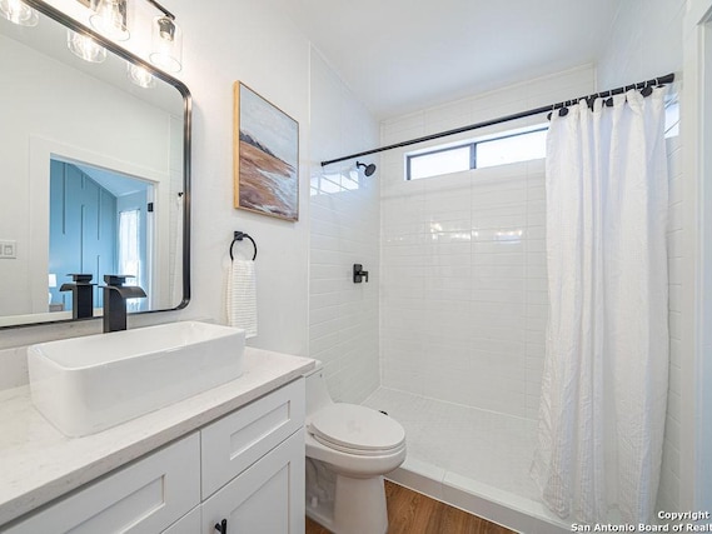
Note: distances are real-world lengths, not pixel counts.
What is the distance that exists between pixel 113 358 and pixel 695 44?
205 cm

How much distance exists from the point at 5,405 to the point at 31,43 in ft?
3.11

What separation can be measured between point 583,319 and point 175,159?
1.84 m

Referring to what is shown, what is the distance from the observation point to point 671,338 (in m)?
1.21

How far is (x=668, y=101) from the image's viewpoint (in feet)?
4.00

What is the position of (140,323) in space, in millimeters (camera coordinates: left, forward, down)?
(760, 997, 198)

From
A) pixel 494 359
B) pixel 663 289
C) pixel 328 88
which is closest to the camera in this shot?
pixel 663 289

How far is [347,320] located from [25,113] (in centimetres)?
193

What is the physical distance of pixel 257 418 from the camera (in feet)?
2.59

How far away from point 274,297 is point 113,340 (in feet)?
2.60

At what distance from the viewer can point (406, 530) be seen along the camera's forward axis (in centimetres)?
140

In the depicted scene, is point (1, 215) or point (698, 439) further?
point (698, 439)

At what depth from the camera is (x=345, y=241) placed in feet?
7.42

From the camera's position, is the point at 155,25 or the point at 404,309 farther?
the point at 404,309

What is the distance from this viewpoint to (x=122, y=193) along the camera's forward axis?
0.98 m

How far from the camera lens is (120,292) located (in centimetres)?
75

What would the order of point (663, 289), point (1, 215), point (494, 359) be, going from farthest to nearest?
point (494, 359) → point (663, 289) → point (1, 215)

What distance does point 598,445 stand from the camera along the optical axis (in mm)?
1325

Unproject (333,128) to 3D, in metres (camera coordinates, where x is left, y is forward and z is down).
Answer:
(0.17, 2.10, -0.99)

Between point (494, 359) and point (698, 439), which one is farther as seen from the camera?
point (494, 359)

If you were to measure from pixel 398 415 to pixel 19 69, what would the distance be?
8.65 feet

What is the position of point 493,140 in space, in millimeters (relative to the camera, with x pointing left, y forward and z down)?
(-1114, 2492, -1035)

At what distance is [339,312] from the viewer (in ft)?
7.17
